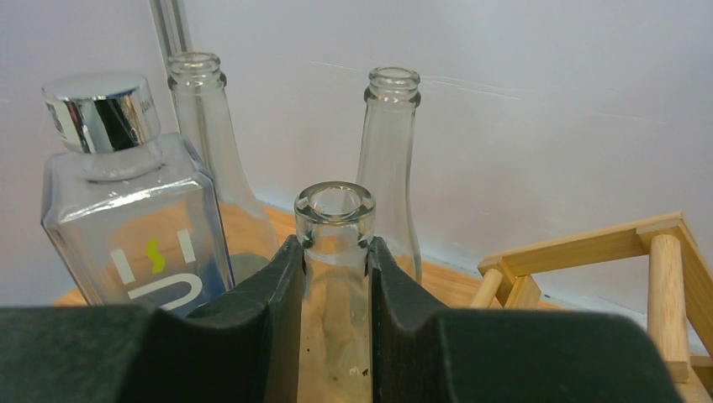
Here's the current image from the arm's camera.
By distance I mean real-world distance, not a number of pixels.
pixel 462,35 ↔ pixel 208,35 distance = 34.6 centimeters
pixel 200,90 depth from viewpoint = 20.6 centimeters
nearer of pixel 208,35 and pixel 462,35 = pixel 462,35
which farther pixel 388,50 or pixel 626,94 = pixel 388,50
